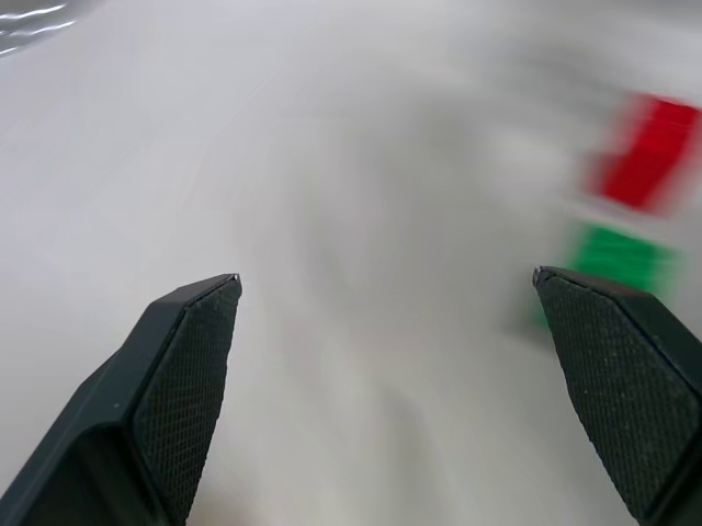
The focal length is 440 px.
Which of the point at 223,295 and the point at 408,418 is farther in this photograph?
the point at 408,418

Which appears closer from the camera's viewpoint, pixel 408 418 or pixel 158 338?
pixel 158 338

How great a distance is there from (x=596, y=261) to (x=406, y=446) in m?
0.113

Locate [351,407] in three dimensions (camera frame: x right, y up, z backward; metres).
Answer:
(0.000, -0.057, -0.171)

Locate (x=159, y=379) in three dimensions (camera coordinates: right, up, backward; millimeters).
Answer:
(-28, -17, -62)

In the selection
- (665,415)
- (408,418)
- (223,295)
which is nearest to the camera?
(665,415)

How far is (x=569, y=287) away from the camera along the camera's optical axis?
87 millimetres

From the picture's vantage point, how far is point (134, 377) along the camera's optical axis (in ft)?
0.198

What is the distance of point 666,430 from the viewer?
0.201 feet

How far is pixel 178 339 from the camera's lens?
67 millimetres

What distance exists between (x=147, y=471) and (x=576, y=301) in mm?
80

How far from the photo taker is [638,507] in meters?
0.066

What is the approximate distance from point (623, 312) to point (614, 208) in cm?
16.5

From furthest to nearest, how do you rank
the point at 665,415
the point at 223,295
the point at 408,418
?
the point at 408,418 → the point at 223,295 → the point at 665,415

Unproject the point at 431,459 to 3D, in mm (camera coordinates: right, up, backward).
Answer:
(30, -72, -158)

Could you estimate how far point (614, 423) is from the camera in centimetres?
7.2

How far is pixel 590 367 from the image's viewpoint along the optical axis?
0.261 feet

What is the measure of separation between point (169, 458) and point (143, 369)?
0.015m

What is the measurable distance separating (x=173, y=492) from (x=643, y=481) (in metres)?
0.072

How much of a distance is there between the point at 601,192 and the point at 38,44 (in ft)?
1.437

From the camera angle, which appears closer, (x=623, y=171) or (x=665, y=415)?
(x=665, y=415)

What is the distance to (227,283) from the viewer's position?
96 mm

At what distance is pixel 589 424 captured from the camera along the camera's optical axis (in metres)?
0.079
